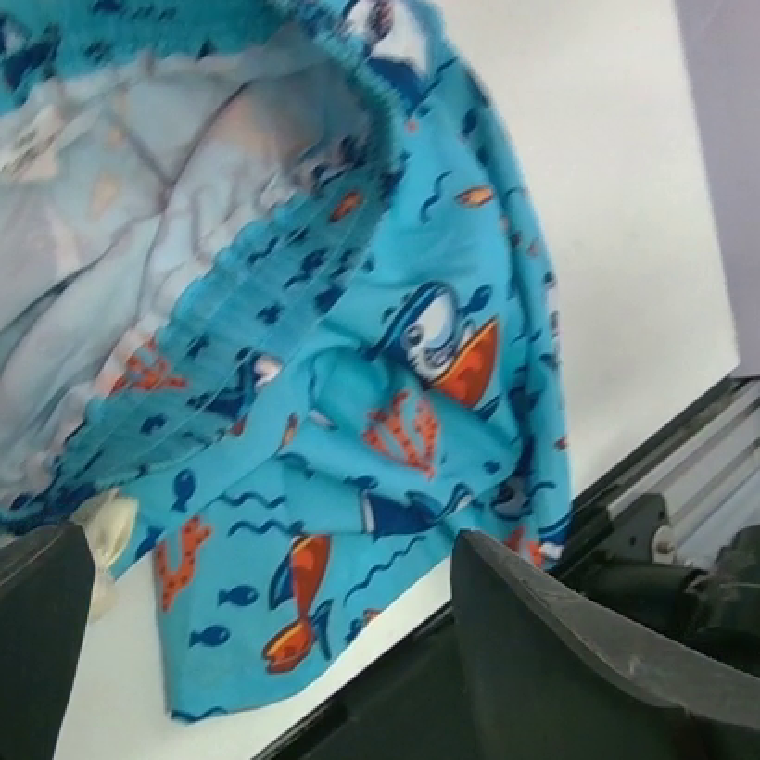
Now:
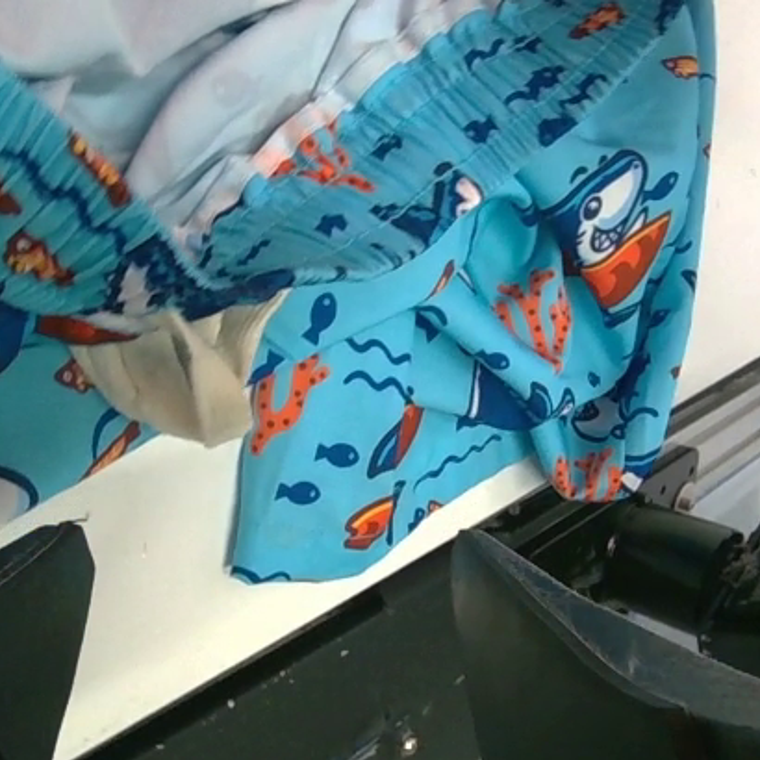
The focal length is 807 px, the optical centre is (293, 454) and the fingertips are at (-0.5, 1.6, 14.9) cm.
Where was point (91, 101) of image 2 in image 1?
out of view
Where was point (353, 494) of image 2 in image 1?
[260, 626]
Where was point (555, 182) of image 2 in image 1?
[370, 326]
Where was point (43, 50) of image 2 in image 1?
out of view
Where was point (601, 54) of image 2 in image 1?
[353, 231]
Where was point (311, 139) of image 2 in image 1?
[134, 358]
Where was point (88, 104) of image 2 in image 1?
out of view
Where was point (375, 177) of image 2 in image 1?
[190, 374]
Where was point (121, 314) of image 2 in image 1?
out of view
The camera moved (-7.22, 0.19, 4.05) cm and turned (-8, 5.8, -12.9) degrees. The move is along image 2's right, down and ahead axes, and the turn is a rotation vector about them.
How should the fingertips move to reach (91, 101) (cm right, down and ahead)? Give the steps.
In image 1: out of view, so can't triangulate
Depth by eye ≈ 18.3 cm
Right of the camera = (x - centre x) * depth / focal length = (91 - 293) * 18.3 / 807 = -4.6 cm
Down from the camera = (y - centre y) * depth / focal length = (101 - 454) * 18.3 / 807 = -8.0 cm
Offset = (right, down, depth) - fingertips = (-4.6, -8.0, 18.3) - (-0.5, 1.6, 14.9) = (-4.1, -9.6, 3.4) cm
If I closed now, would that point be between the fingertips? no
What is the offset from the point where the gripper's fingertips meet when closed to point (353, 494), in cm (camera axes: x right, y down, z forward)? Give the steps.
In image 1: (260, 626)
Lens distortion: small
With the camera's turn undone = (260, 626) rotated by (8, -5.8, 12.9) degrees = (155, 492)
Parallax in x = 155 - 353 = -198 px
Pixels from centre = 155 - 293 = -138 px
Depth = (focal length * move right - pixels from centre * move ahead) / parallax = (807 * (-7.22) - (-138) * 4.05) / (-198) = (-5826.54 - (-558.9)) / (-198) = -5267.64 / (-198) = 26.6 cm
Right of the camera = (x - centre x) * depth / focal length = (353 - 293) * 26.6 / 807 = 2.0 cm
Down from the camera = (y - centre y) * depth / focal length = (494 - 454) * 26.6 / 807 = 1.3 cm
Offset = (right, down, depth) - fingertips = (2.0, 1.3, 26.6) - (-0.5, 1.6, 14.9) = (2.5, -0.3, 11.7) cm
If I closed now, would that point be between the fingertips? no
